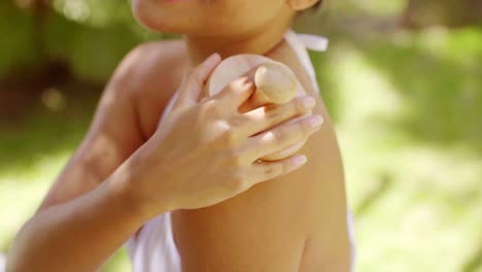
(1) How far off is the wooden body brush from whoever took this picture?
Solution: 34.7 in.
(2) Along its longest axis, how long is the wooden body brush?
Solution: 3.5 in.
